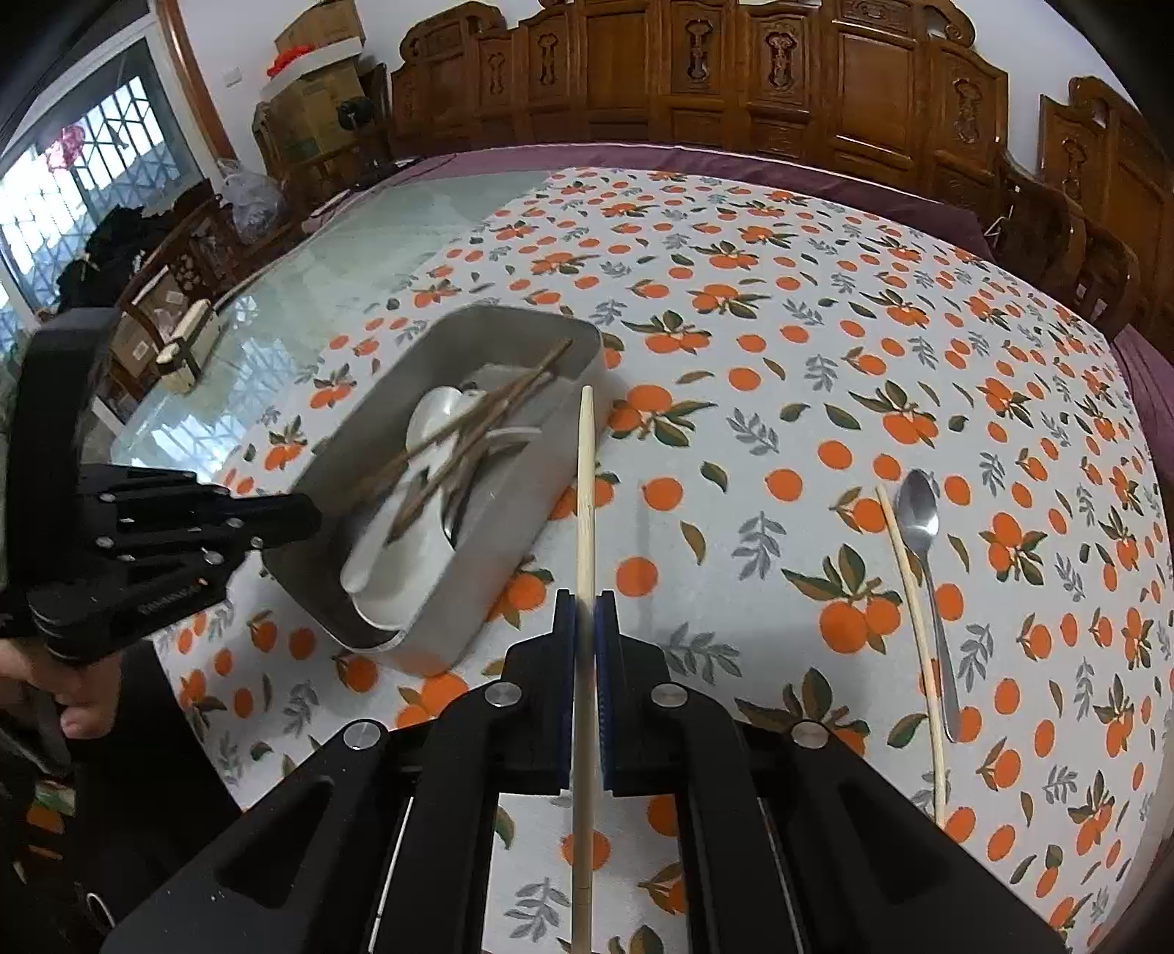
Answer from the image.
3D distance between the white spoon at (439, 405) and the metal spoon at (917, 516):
29.5 centimeters
